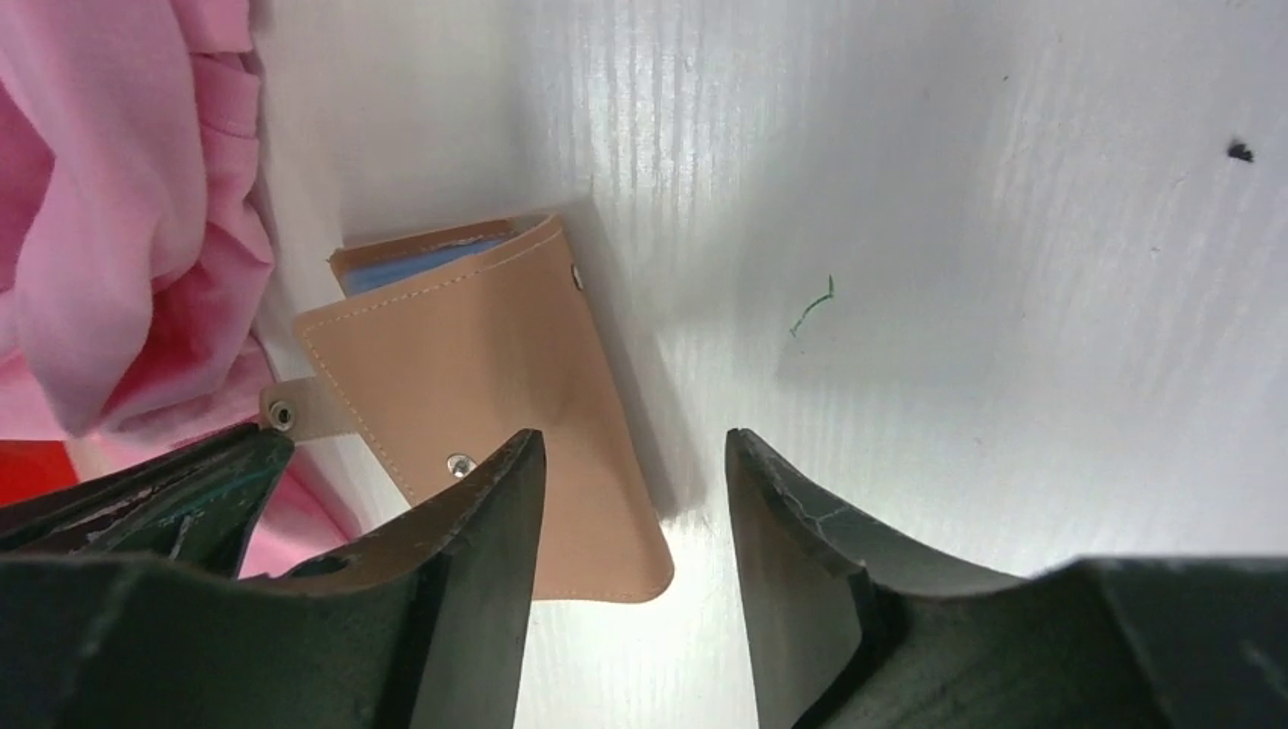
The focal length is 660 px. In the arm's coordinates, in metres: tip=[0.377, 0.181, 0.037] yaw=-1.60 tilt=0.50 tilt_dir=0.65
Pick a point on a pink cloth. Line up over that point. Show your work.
Pink cloth: at (135, 254)
Going straight down, the gripper lands at: (669, 381)
Offset right in the picture ~ -0.105 m
Offset up in the picture ~ 0.040 m
Picture right, in the arm's axes = (cos(yaw), sin(yaw)) = (cos(-1.60), sin(-1.60)) = (-0.029, -1.000)
Picture up, in the arm's axes = (-sin(yaw), cos(yaw)) = (1.000, -0.029)
Move = offset right * picture right + offset up * picture up = -0.105 * (-0.029, -1.000) + 0.040 * (1.000, -0.029) = (0.043, 0.104) m
Goal = tip + move = (0.377, 0.181) + (0.043, 0.104) = (0.420, 0.285) m
Length of the move = sqrt(0.043**2 + 0.104**2) = 0.113 m
Lined up already (within 0.02 m)? 0.113 >= 0.02, so no
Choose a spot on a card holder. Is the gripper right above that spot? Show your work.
Card holder: at (457, 360)
Going straight down, the gripper lands at: (669, 381)
Offset right in the picture ~ -0.042 m
Offset up in the picture ~ 0.014 m
Picture right, in the arm's axes = (cos(yaw), sin(yaw)) = (cos(-1.60), sin(-1.60)) = (-0.029, -1.000)
Picture up, in the arm's axes = (-sin(yaw), cos(yaw)) = (1.000, -0.029)
Move = offset right * picture right + offset up * picture up = -0.042 * (-0.029, -1.000) + 0.014 * (1.000, -0.029) = (0.015, 0.042) m
Goal = tip + move = (0.377, 0.181) + (0.015, 0.042) = (0.392, 0.223) m
Length of the move = sqrt(0.015**2 + 0.042**2) = 0.045 m
Lined up (within 0.02 m)? 0.045 >= 0.02, so no
